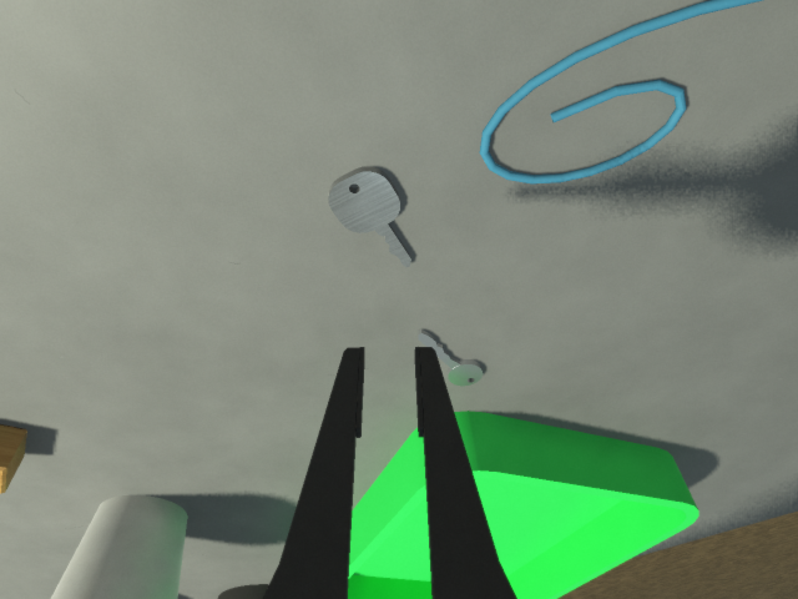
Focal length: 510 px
(1) Do we move right or left to line up with the cup at x=129, y=552?
Solution: Left
(2) Need the left-right offset of the tray at x=523, y=517 wrt the fingertips.
Solution: Right by 10.2 cm
(3) How much reach is still needed along the approach axis to get level with the key at x=456, y=368?
Solution: 7.7 cm
(4) how far ahead along the gripper direction is the spot at x=722, y=201
Solution: 8.3 cm
(5) lateral delta fingertips to the spot at x=57, y=35
Solution: Left by 9.9 cm
